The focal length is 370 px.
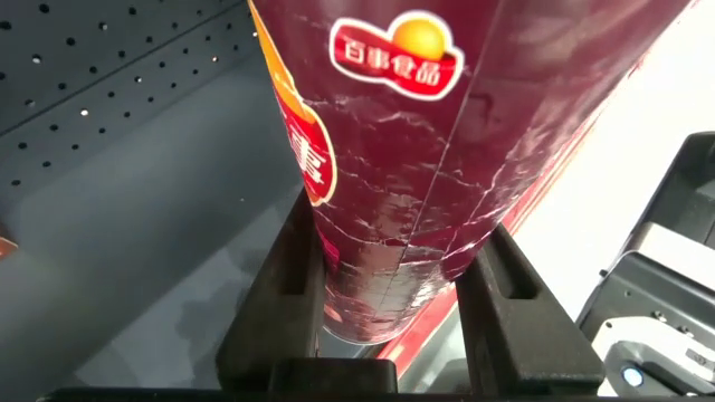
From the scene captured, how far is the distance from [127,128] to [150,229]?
4.34 inches

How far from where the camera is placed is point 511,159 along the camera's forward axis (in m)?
0.049

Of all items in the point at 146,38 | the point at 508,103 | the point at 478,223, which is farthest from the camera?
the point at 146,38

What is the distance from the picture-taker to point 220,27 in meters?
0.354

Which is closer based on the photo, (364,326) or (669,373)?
(364,326)

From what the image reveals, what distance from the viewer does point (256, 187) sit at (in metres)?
0.321

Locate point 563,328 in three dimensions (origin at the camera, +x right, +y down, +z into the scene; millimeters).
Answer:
(39, 24, 69)

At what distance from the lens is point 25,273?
0.907 ft

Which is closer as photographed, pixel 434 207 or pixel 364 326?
pixel 434 207

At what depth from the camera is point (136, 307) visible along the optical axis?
0.267 m

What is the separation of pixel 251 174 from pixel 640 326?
0.444 meters

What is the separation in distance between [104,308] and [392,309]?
25.9 centimetres

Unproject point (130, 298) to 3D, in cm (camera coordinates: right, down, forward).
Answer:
(-16.6, 7.1, 27.0)

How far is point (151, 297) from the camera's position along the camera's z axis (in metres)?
0.271

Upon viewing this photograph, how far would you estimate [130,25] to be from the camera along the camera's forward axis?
0.295 m

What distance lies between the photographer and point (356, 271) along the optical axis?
0.270ft

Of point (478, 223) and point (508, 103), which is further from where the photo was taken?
point (478, 223)

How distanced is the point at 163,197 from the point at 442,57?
1.063 ft

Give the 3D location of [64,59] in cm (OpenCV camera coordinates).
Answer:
(-21.7, -10.6, 27.5)

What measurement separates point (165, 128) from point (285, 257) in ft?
1.050

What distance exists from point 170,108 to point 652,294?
1.826ft

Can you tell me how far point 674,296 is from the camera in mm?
403

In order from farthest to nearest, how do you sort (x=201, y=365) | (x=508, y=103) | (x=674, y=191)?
(x=674, y=191), (x=201, y=365), (x=508, y=103)
